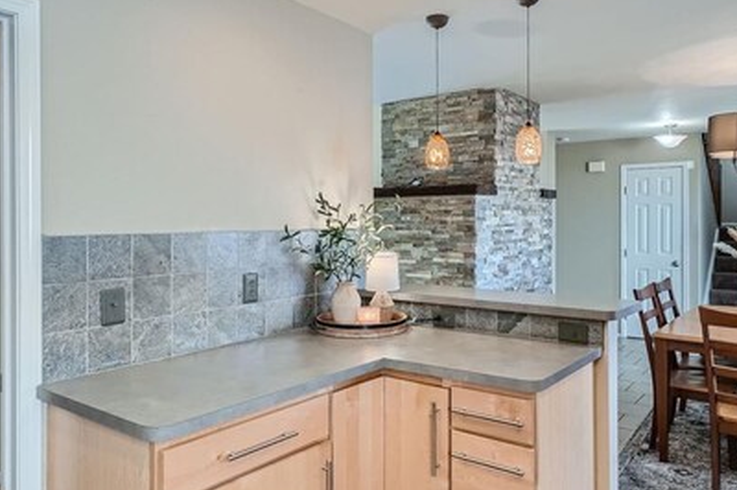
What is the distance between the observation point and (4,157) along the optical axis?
1.86 meters

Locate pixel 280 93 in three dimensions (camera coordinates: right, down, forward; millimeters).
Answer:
(-400, -706, 2648)

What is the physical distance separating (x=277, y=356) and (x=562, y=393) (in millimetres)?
1035

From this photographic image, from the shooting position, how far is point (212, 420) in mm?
1578

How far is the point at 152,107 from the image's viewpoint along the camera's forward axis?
7.11 ft

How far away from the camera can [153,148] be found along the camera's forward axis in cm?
218

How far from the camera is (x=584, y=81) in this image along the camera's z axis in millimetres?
4161

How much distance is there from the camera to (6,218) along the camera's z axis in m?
1.85

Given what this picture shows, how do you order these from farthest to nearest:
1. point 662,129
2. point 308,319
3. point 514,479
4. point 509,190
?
point 662,129, point 509,190, point 308,319, point 514,479

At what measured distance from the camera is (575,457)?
2028 millimetres

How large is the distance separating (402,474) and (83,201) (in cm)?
145

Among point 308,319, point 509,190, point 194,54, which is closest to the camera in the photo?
point 194,54

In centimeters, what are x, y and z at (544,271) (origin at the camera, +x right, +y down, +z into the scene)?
(162, 24, 518)

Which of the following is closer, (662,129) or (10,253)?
(10,253)

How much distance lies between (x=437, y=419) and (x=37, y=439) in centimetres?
128

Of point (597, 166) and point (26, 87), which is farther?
point (597, 166)

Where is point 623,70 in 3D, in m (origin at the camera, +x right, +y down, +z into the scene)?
(1.78, -1.21, 3.87)

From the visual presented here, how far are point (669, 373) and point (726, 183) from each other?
6181 millimetres

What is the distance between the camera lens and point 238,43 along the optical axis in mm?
2467

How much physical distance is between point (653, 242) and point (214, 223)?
5.81 m

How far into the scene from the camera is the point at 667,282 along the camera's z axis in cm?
398

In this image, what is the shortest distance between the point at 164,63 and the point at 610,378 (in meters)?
2.10

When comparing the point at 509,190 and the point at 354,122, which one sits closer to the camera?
the point at 354,122
